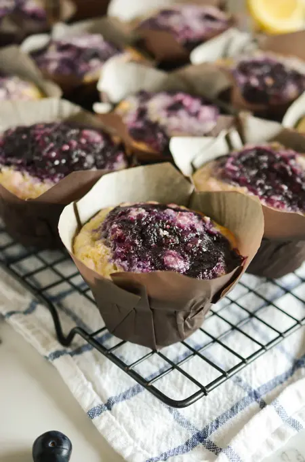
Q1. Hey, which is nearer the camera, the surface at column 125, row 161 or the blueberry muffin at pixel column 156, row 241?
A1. the blueberry muffin at pixel column 156, row 241

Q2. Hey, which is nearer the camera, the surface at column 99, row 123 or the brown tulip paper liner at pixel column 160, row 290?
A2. the brown tulip paper liner at pixel column 160, row 290

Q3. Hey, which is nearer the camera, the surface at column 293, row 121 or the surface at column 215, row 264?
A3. the surface at column 215, row 264

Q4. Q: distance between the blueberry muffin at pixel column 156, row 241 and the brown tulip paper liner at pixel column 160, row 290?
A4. approx. 31 mm

